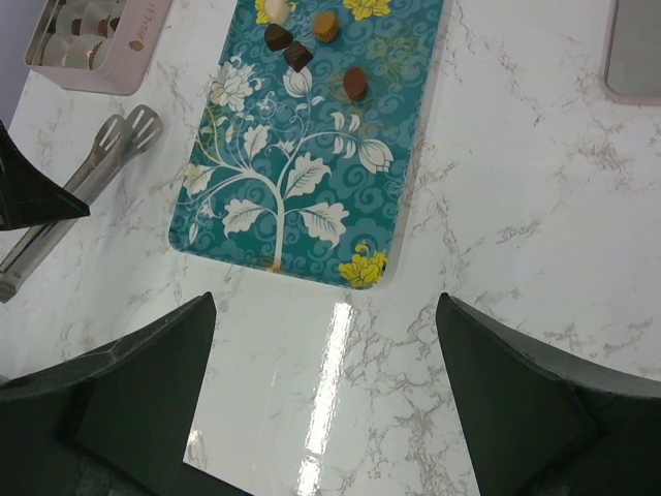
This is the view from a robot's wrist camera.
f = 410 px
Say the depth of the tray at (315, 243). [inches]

16 inches

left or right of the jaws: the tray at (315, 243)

left

